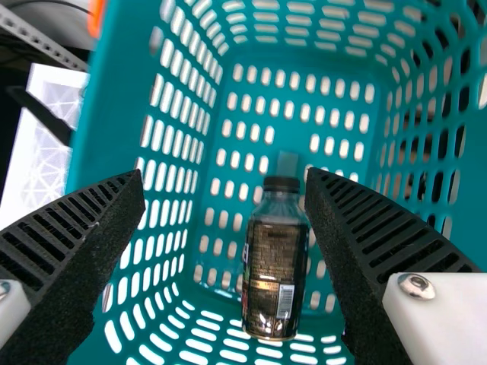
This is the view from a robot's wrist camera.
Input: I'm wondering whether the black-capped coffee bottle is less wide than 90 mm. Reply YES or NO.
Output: YES
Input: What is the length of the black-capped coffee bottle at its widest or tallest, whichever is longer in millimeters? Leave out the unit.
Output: 166
